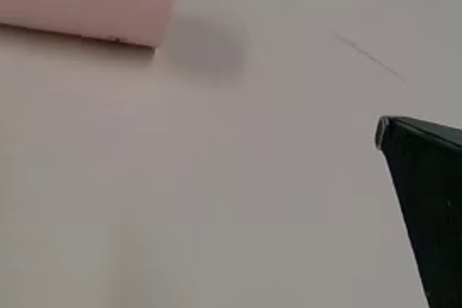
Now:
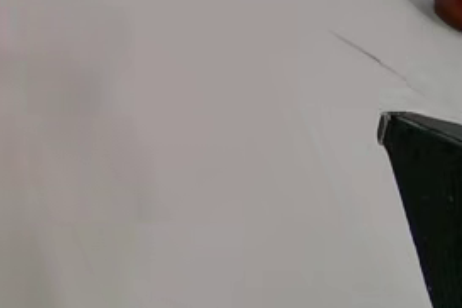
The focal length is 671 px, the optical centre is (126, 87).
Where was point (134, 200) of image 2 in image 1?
out of view
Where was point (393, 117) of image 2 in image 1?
on the gripper
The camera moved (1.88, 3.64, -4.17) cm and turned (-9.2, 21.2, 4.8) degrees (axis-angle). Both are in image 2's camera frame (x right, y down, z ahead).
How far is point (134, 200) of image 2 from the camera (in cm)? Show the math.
Same point in image 1: out of view, so can't triangulate
Depth: about 20.8 cm
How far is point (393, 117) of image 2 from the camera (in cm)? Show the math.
Same point in image 1: it moves with the camera, so can't triangulate
Depth: about 10.2 cm
